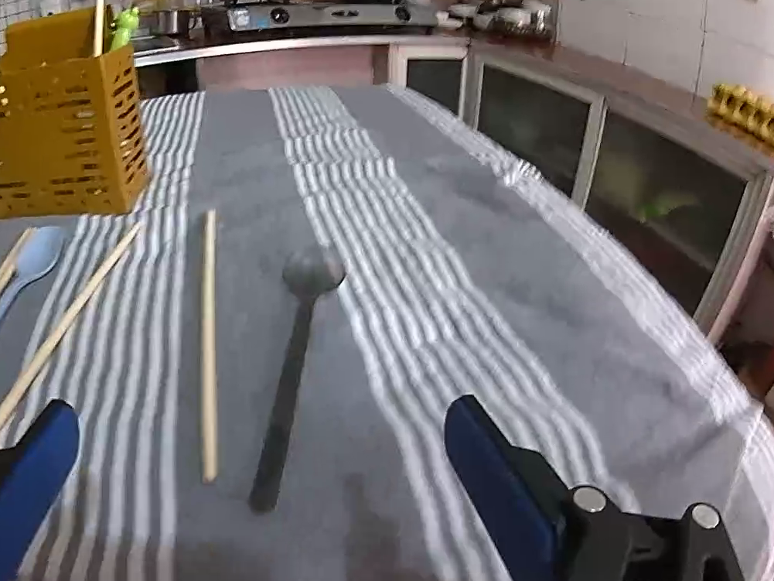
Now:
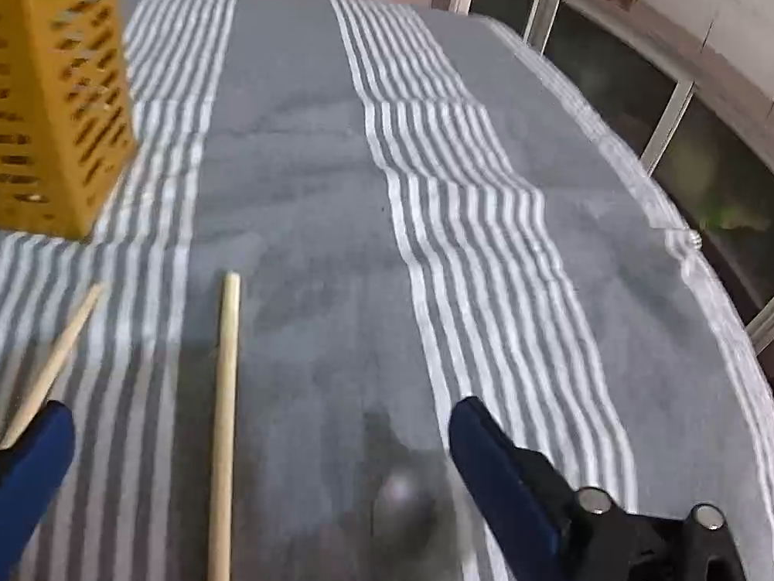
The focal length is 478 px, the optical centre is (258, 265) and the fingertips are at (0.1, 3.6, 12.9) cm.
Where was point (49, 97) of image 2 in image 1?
[112, 133]
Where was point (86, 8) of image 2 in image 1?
[125, 89]
